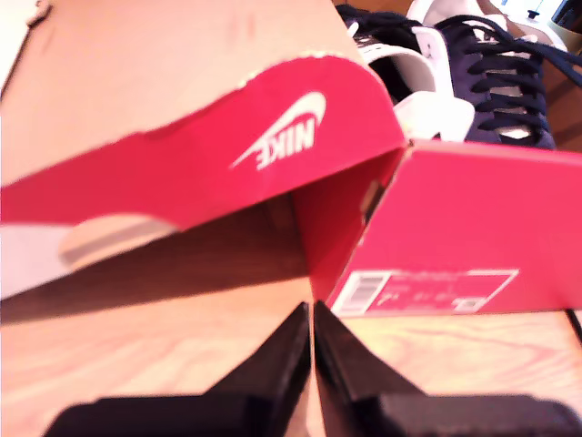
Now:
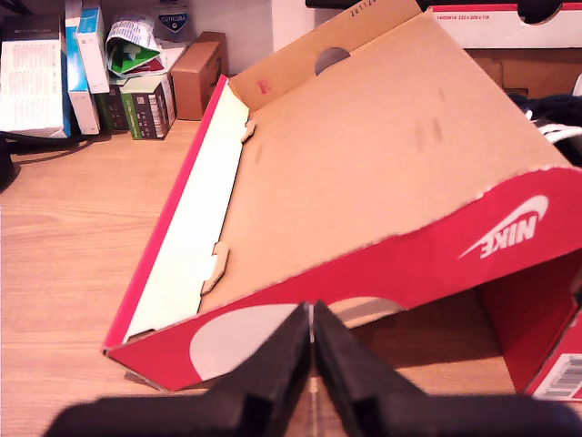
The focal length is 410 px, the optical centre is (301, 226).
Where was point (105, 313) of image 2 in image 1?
out of view
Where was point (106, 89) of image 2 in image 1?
out of view
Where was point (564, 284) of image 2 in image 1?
[356, 202]
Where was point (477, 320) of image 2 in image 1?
[290, 241]
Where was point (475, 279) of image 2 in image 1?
[255, 193]
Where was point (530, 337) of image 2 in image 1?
[329, 257]
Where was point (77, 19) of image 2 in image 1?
out of view
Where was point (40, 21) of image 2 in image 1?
out of view
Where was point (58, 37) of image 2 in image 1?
out of view
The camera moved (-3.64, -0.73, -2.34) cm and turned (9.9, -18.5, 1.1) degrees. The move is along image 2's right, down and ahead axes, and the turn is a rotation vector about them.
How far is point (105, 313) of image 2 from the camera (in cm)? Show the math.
Match in image 1: out of view, so can't triangulate
Depth ≈ 25.5 cm
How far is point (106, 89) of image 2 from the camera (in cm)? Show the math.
Match in image 1: out of view, so can't triangulate
Depth ≈ 39.5 cm
